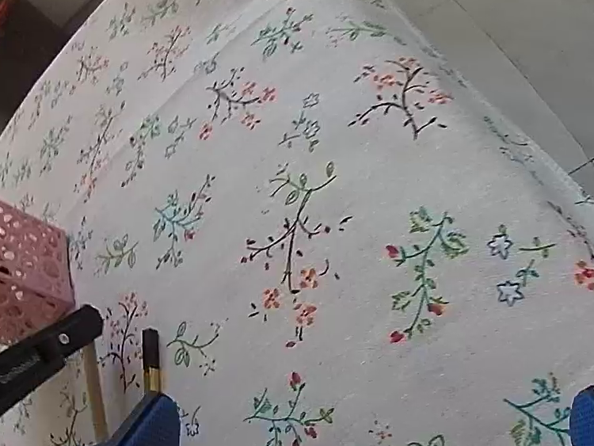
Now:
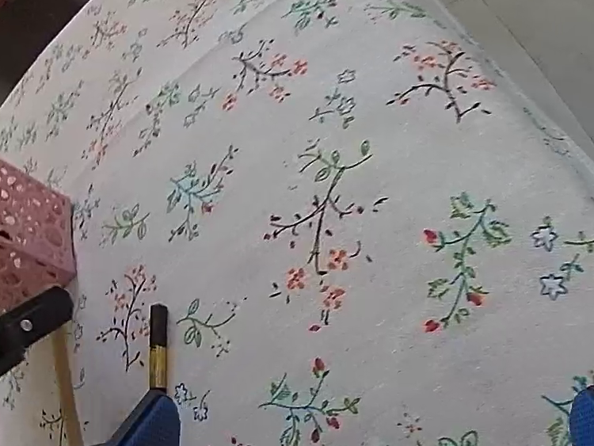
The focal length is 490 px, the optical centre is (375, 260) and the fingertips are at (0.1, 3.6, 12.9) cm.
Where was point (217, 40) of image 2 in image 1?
[192, 71]
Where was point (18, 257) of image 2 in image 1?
[19, 290]
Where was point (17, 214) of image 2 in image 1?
[15, 249]
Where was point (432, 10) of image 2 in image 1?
[394, 26]
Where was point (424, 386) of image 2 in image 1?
[392, 395]
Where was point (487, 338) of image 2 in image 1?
[448, 346]
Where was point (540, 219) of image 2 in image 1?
[495, 228]
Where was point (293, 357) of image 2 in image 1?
[272, 373]
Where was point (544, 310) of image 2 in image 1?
[502, 316]
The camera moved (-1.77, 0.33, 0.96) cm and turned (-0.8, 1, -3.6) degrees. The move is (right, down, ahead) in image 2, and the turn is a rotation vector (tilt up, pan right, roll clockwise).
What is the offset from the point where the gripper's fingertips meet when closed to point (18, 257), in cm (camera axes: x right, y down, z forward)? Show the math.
Match in image 1: (19, 290)
Lens distortion: too large to triangulate
Depth by eye ≈ 23.1 cm
Right of the camera ≈ -21.0 cm
Down from the camera ≈ -0.2 cm
From the fingertips = (right, down, depth) − fingertips = (-21.0, -0.2, 23.1) − (0.1, 3.6, 12.9) = (-21.1, -3.8, 10.2) cm
If I closed now, would that point be between the fingertips? no
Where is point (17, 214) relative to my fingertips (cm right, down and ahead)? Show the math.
Match in image 1: (15, 249)
Lens distortion: too large to triangulate
Depth by eye ≈ 23.7 cm
Right of the camera ≈ -21.8 cm
Down from the camera ≈ -2.8 cm
From the fingertips = (right, down, depth) − fingertips = (-21.8, -2.8, 23.7) − (0.1, 3.6, 12.9) = (-21.9, -6.4, 10.8) cm
If I closed now, would that point be between the fingertips? no
